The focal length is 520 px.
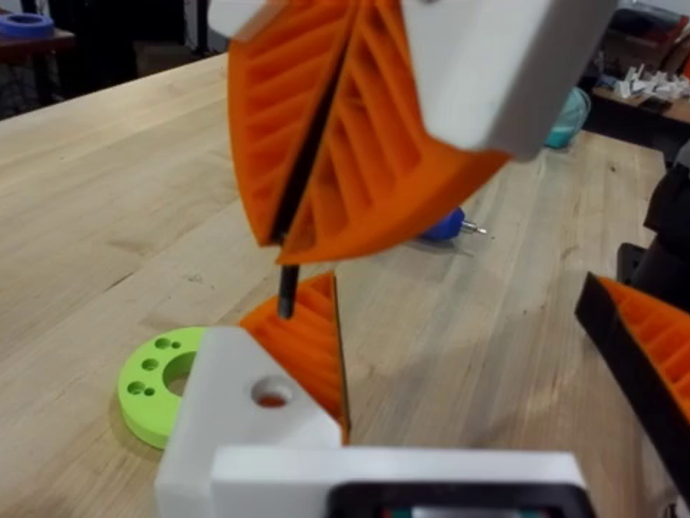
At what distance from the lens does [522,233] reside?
1.887ft

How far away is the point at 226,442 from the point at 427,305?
0.362 m

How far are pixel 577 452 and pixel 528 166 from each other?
0.482m

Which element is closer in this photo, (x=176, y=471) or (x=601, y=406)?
(x=176, y=471)

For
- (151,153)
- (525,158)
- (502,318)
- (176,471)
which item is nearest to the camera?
(176,471)

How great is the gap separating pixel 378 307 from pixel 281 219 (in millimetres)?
283

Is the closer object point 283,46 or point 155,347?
point 283,46

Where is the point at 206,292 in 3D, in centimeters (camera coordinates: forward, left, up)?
(42.0, 11.2, -2.7)

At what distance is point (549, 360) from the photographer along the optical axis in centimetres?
41.5

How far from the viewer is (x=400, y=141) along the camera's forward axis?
13.2 centimetres

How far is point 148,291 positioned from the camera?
0.412m

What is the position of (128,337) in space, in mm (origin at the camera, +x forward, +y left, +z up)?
(369, 153, -56)

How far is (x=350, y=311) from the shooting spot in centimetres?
42.7

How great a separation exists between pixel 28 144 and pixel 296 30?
1.814ft

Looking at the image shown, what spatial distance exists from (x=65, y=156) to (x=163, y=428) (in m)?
0.405

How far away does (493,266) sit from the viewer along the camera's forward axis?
20.18 inches

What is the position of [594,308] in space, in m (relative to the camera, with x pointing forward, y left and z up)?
(0.154, -0.073, -0.015)

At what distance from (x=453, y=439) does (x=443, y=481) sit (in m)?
0.279

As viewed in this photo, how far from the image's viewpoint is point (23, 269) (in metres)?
0.412

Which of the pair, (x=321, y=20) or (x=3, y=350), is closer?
(x=321, y=20)

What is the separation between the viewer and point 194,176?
1.895 feet

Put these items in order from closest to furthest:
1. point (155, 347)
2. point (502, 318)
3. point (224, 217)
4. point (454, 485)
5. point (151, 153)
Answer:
point (454, 485)
point (155, 347)
point (502, 318)
point (224, 217)
point (151, 153)

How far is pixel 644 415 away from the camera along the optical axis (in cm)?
13.1
